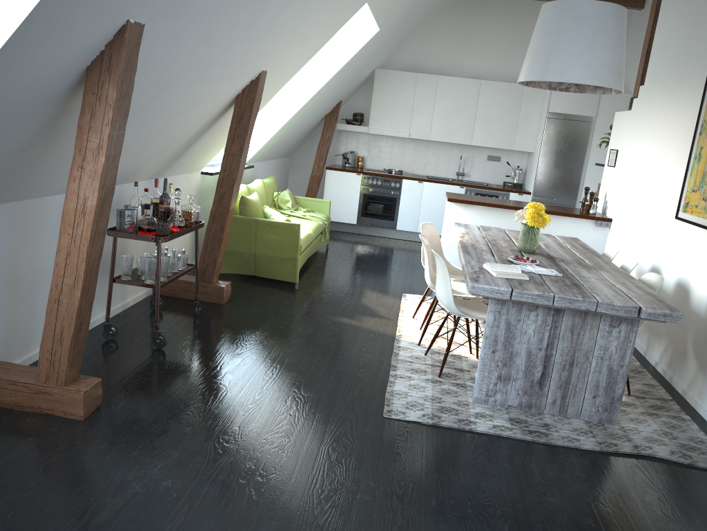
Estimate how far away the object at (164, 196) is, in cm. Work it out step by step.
Edges: (164, 178), (164, 219)
Physical span ≈ 28.4 cm
Apparent span = 219 - 178 = 41 px
Focal length ≈ 610 px
Depth = focal length × physical span / apparent span = 610 × 28.4 / 41 = 422.5 cm
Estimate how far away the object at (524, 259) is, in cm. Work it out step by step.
Edges: (509, 258), (537, 260)
Physical span ≈ 18.9 cm
Apparent span = √((537 - 509)² + (260 - 258)²) = 28 px
Depth = focal length × physical span / apparent span = 610 × 18.9 / 28 = 411.8 cm
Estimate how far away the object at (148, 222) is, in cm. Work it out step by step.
Edges: (148, 203), (145, 235)
Physical span ≈ 20.0 cm
Apparent span = √((148 - 145)² + (235 - 203)²) = 32 px
Depth = focal length × physical span / apparent span = 610 × 20.0 / 32 = 381.2 cm
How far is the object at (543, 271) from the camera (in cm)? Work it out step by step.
Edges: (527, 266), (562, 275)
Physical span ≈ 22.2 cm
Apparent span = √((562 - 527)² + (275 - 266)²) = 36 px
Depth = focal length × physical span / apparent span = 610 × 22.2 / 36 = 376.2 cm
